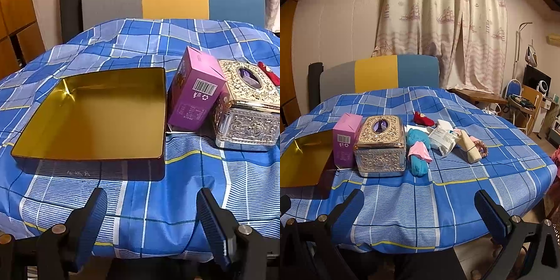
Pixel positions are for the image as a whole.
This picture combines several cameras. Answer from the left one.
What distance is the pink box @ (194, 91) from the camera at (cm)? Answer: 28.5cm
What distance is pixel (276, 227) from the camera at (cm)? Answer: 20.5cm
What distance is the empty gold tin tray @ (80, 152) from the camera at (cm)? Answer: 34.7cm
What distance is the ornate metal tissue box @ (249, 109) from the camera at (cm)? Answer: 24.9cm
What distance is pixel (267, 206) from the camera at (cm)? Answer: 22.3cm
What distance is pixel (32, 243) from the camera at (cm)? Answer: 6.9cm
